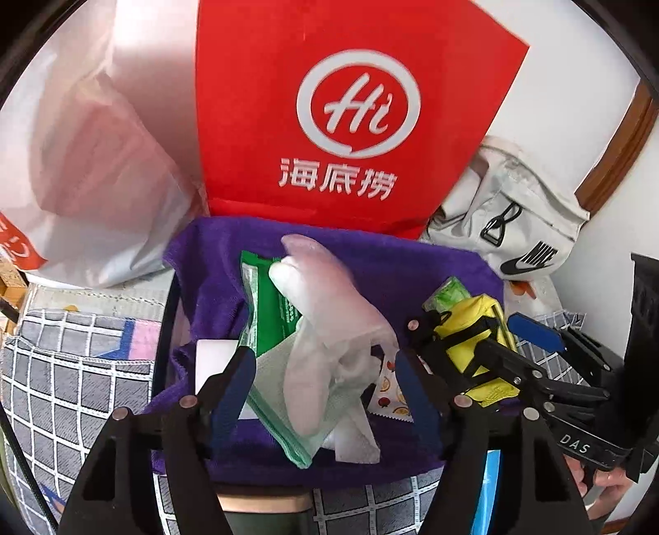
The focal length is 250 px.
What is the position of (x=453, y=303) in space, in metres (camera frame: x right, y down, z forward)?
(0.128, 0.017, 0.230)

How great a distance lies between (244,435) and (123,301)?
0.539 ft

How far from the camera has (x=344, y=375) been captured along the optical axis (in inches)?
5.77

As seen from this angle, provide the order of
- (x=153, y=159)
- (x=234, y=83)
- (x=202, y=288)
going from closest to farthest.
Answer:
(x=234, y=83) < (x=153, y=159) < (x=202, y=288)

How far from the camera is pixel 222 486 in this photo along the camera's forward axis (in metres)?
0.103

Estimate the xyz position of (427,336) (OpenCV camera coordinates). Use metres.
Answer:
(0.095, 0.047, 0.220)

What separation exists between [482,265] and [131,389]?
38.6cm

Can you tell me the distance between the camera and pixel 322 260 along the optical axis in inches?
7.16

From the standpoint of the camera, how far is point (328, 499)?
14.5cm

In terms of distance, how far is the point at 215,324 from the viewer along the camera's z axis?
19.0cm

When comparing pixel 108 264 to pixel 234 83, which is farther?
pixel 108 264

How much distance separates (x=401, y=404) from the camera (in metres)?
0.189

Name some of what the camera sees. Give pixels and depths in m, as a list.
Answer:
- purple towel [382, 263]: 0.259 m
- pale pink glove [329, 312]: 0.154 m

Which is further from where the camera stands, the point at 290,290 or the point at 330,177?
the point at 330,177

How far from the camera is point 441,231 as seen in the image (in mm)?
302

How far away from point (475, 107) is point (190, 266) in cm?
26.5

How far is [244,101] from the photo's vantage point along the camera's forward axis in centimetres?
12.7

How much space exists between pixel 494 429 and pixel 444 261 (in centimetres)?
23.3
